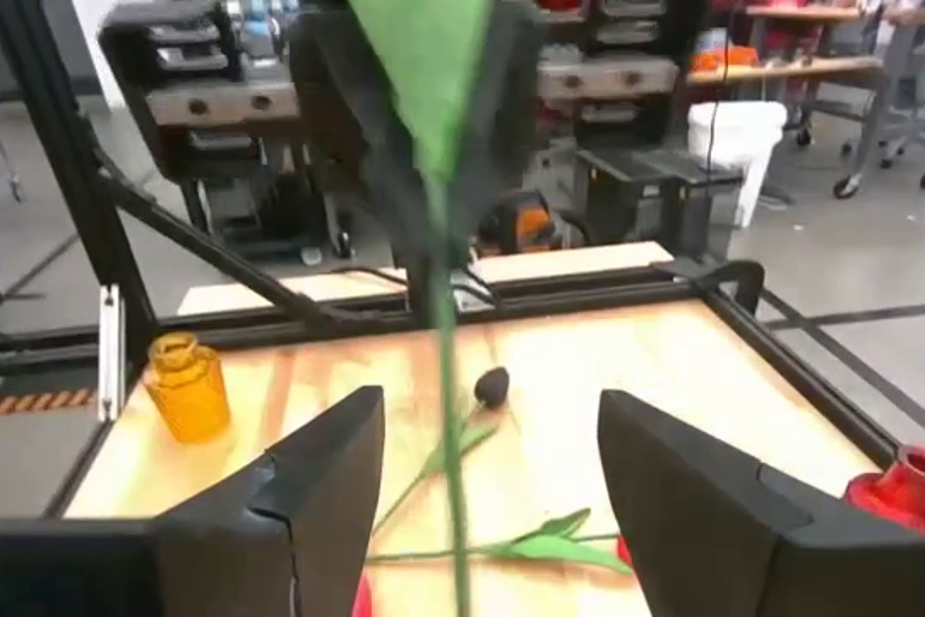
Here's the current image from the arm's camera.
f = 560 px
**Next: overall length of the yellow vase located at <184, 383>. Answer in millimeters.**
112 millimeters

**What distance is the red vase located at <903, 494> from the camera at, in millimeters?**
332 millimeters

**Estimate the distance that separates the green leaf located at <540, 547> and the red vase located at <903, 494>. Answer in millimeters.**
233 millimeters

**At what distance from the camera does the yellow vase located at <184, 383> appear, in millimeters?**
533 millimeters

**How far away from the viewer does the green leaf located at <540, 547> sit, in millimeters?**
420 millimeters

